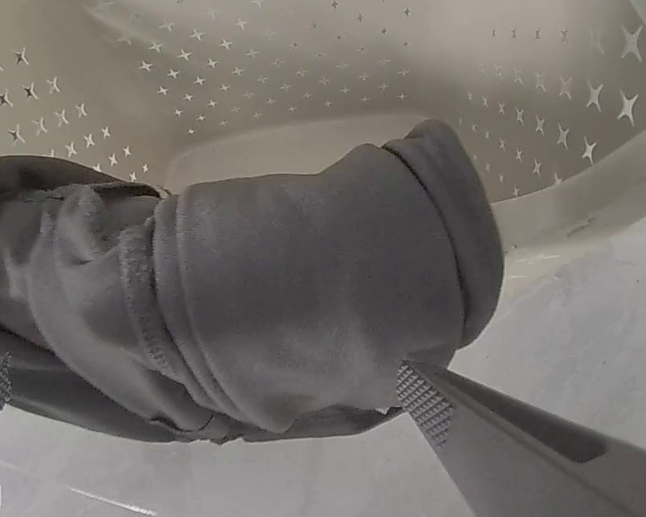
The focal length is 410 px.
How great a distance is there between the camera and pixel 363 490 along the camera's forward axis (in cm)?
37.4

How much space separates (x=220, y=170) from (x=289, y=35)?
18.3 centimetres

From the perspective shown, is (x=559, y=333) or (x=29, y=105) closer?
(x=29, y=105)

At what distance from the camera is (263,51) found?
34.1 cm

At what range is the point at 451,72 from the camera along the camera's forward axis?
36.1 cm

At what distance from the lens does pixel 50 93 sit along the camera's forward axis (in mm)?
255

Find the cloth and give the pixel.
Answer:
[180,298]

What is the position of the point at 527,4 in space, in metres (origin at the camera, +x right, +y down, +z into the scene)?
(0.138, -0.146, 0.227)

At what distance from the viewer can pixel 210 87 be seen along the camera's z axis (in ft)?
1.245

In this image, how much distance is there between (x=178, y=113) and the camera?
40.7cm

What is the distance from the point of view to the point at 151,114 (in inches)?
15.16

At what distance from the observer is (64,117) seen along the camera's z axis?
27.5 cm

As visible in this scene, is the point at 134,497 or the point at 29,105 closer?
the point at 29,105

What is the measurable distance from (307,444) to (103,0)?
0.425 m

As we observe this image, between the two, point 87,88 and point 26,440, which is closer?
point 87,88

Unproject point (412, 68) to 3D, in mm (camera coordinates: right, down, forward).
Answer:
(94, -178, 384)

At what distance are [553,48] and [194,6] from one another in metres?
0.258

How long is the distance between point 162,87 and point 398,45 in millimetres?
233
